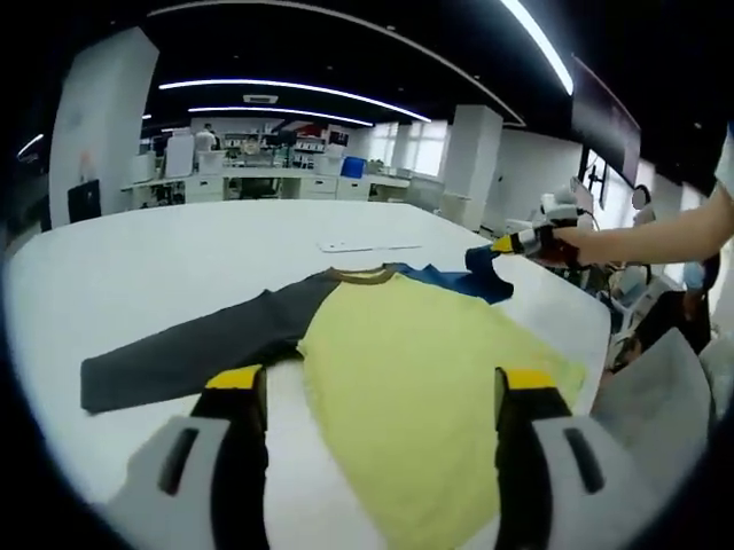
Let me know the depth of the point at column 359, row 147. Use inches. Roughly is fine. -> 249 inches.
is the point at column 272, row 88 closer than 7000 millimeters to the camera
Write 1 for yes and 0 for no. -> 1
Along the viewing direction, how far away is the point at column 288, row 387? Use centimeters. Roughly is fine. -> 21 centimeters.
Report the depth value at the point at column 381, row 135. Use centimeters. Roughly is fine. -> 611 centimeters.
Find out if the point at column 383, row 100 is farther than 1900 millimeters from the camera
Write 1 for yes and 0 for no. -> 1
